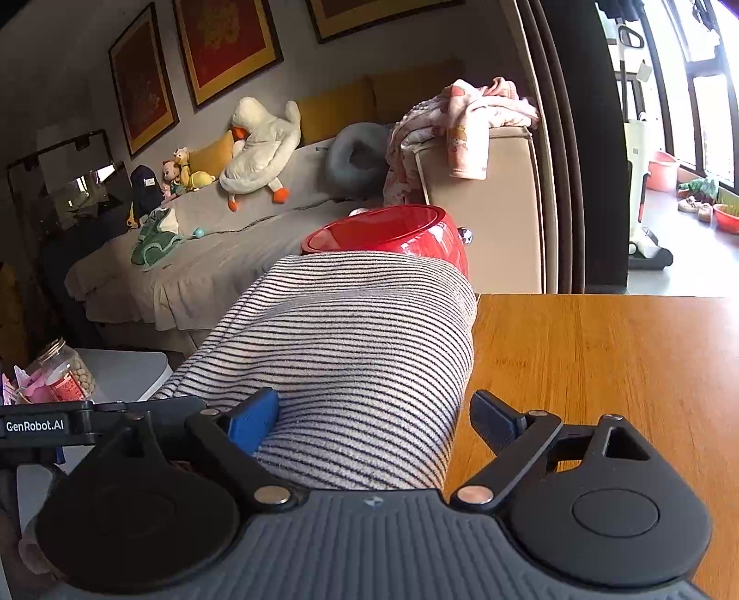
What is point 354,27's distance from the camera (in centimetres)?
116.0

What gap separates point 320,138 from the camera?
1403 millimetres

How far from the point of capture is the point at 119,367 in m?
0.655

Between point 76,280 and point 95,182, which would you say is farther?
point 95,182

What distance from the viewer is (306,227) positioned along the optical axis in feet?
3.434

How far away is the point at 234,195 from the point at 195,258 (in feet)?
1.633

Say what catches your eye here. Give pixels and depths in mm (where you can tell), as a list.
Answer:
- jar [60,374]
- sofa [231,249]: 1142 mm
- beige box [485,207]: 624 mm
- red glossy pot [393,235]: 452 mm
- wooden table [601,369]: 182 mm
- grey-and-black striped garment [351,364]: 145 mm

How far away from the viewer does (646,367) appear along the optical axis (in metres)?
0.169

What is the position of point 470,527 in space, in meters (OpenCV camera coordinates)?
(0.016, 0.036, 0.048)

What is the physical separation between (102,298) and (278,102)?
1.483m

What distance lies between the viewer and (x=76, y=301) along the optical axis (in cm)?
176.5

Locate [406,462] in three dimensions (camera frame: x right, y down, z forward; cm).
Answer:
(1.2, 5.2, 11.2)

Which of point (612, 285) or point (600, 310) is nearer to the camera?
point (600, 310)

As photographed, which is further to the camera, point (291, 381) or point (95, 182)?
point (95, 182)

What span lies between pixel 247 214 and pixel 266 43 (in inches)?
37.26

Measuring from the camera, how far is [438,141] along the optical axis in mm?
609

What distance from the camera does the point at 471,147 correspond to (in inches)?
21.58

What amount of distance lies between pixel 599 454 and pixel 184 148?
2431mm
